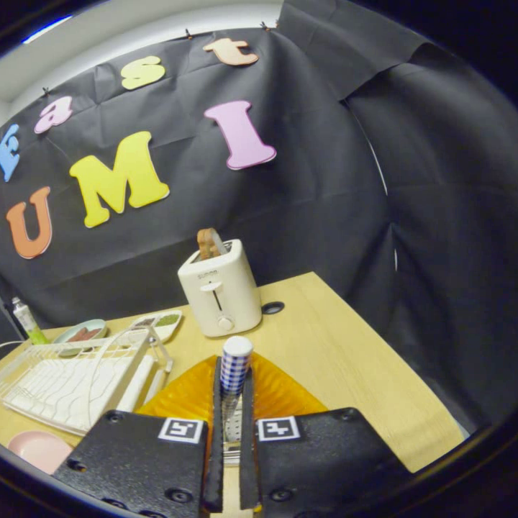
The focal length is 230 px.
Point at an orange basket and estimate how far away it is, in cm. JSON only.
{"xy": [281, 391], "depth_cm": 9.4}
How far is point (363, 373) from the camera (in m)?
0.227
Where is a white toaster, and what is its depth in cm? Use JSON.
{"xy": [219, 288], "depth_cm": 39.6}
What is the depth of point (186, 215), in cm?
71.0
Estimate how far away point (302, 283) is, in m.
0.567
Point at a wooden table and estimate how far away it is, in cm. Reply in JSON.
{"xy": [341, 360], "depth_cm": 26.7}
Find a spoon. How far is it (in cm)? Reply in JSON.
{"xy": [235, 367], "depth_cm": 9.9}
